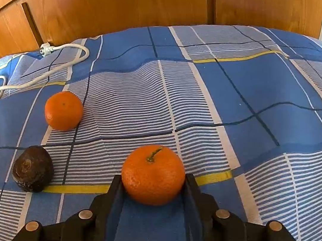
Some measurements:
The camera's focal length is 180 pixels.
The stemmed orange at (153, 174) has a width of 36 mm.
In camera coordinates, the dark fruit at (32, 168) has a depth of 119 mm.
